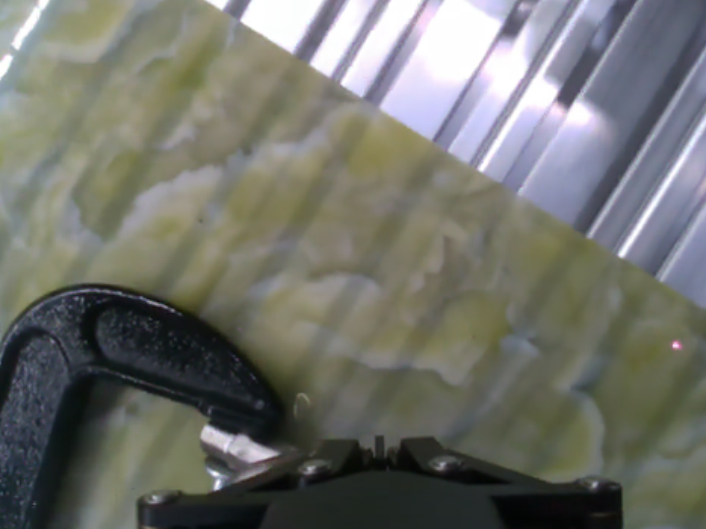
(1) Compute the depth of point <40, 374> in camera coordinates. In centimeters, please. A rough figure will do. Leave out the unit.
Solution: 33
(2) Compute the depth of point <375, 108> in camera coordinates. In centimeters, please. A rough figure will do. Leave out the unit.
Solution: 33
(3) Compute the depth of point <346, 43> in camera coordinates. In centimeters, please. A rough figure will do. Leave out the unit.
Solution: 33
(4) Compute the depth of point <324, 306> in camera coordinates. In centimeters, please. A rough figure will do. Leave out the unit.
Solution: 34
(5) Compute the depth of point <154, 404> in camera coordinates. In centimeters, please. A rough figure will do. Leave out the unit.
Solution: 34
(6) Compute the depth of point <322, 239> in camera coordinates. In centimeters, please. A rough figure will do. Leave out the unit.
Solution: 33
